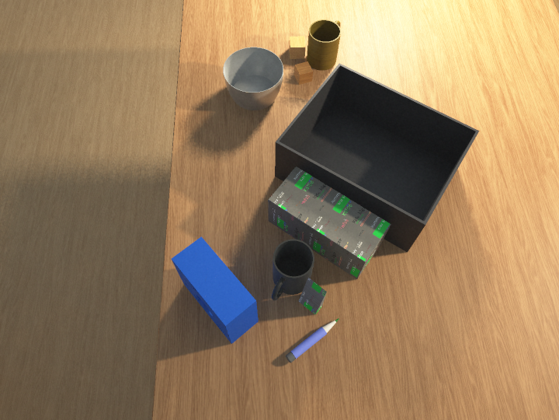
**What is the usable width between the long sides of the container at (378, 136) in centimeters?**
25.2

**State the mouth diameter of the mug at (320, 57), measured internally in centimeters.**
7.4

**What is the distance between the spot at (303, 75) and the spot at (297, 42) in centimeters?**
10.6

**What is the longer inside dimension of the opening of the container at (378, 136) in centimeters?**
32.8

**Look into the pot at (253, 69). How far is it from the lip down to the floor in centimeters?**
8.0

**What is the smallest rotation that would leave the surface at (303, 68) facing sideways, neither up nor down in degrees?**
89

